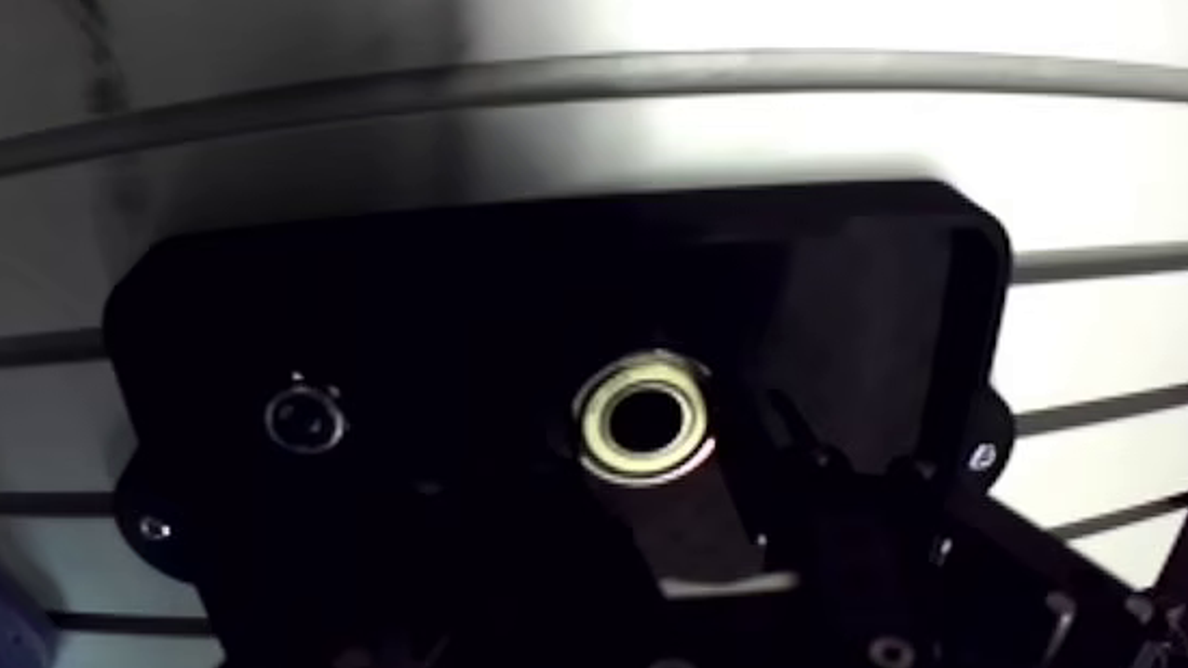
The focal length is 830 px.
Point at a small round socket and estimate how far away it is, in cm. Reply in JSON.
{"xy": [303, 418], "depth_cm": 18.1}
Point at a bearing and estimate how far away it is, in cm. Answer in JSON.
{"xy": [651, 413], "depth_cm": 17.8}
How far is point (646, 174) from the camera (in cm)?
16.9
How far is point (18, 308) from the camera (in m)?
0.181
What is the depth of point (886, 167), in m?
0.168
